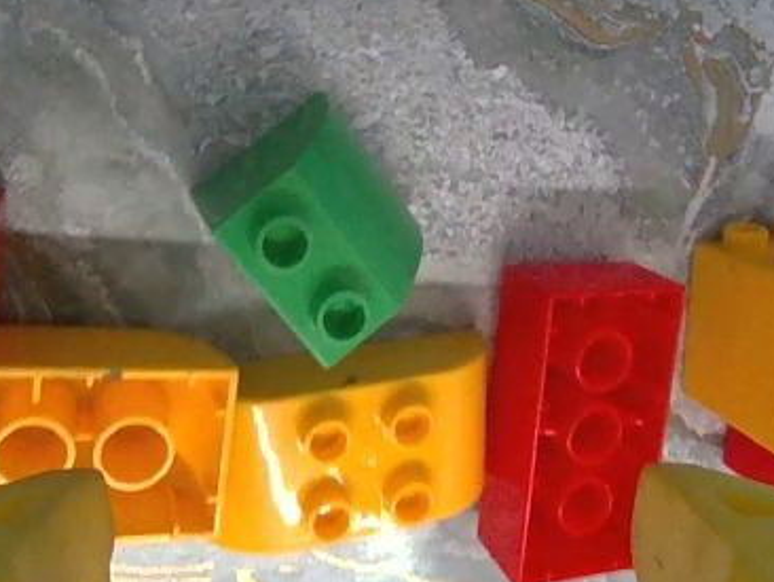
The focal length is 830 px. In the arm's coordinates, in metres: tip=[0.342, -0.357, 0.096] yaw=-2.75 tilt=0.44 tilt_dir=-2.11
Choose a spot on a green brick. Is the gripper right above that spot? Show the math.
Green brick: at (307, 212)
Where the gripper would land: (235, 311)
Error right in the image ≈ 0.007 m
Error up in the image ≈ 0.024 m
Image right, in the arm's axes = (cos(yaw), sin(yaw)) = (cos(-2.75), sin(-2.75)) = (-0.924, -0.382)
Image up, in the arm's axes = (-sin(yaw), cos(yaw)) = (0.382, -0.924)
Move = error right × image right + error up × image up = 0.007 × (-0.924, -0.382) + 0.024 × (0.382, -0.924) = (0.003, -0.025) m
Target = tip + move = (0.342, -0.357) + (0.003, -0.025) = (0.345, -0.382) m
Distance to move = √(0.003² + (-0.025)²) = 0.025 m
Lined up (within 0.02 m)? 0.025 ≥ 0.02, so no
